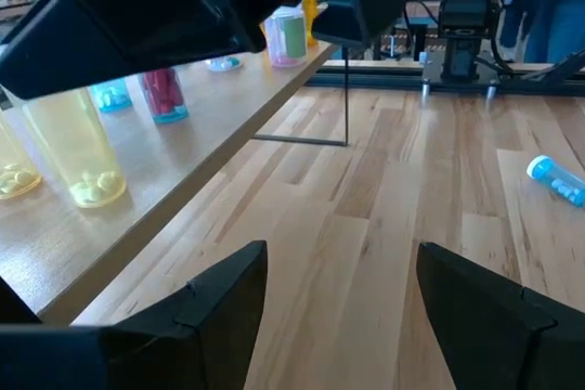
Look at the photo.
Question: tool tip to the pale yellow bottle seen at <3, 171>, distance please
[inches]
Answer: 6.5 inches.

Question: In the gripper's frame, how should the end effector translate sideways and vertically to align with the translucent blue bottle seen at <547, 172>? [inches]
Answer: 9.4 inches to the right, 1.9 inches down.

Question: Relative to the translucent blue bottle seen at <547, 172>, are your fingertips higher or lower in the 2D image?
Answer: Lower.

